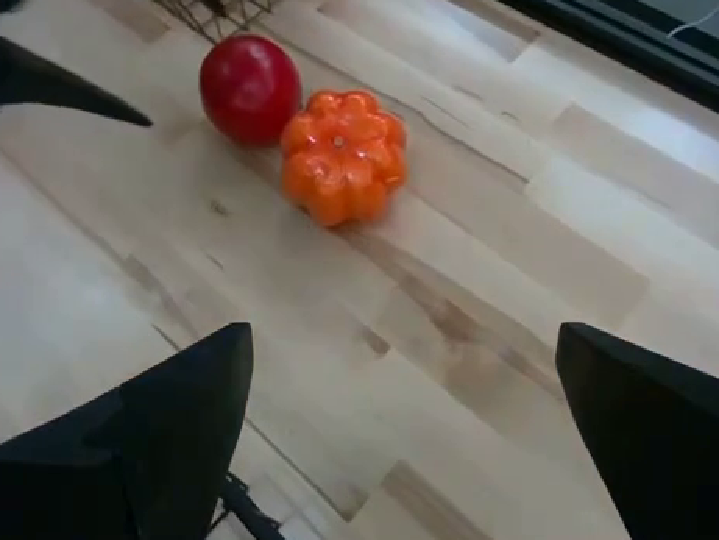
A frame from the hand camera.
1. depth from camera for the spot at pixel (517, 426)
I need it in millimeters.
278 millimetres
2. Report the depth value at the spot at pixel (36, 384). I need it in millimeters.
314 millimetres
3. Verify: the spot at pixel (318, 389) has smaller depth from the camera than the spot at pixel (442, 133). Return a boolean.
true
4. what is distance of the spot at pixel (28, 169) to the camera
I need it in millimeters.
381 millimetres
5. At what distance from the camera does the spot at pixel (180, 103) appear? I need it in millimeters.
392 millimetres
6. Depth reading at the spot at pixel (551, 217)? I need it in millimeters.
324 millimetres
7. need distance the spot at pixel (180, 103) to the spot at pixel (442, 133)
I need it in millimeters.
202 millimetres
